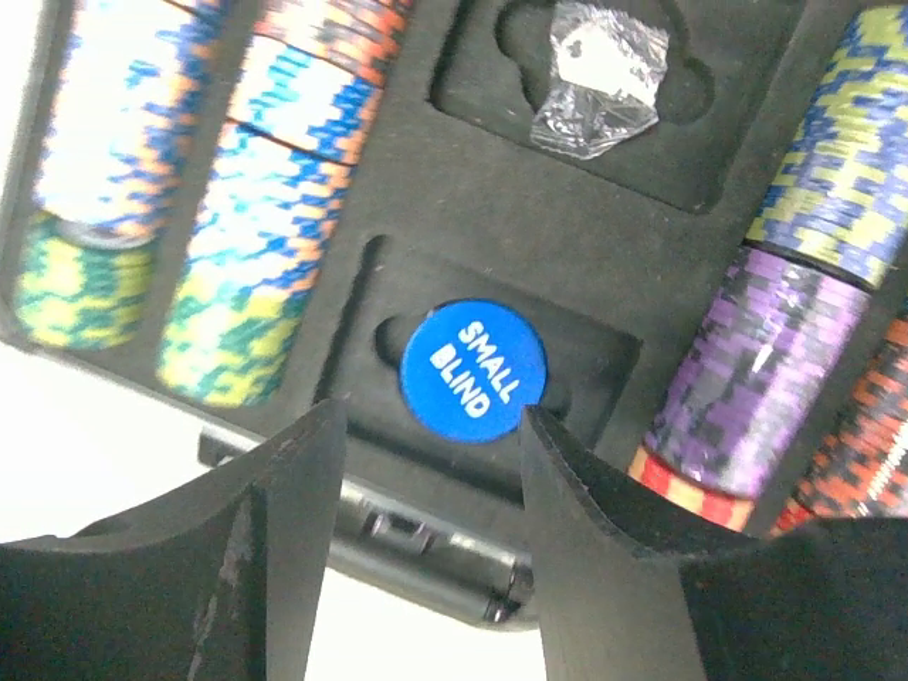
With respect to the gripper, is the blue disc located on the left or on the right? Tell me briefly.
My answer: right.
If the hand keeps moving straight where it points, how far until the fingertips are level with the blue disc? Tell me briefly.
It's 4.4 centimeters.
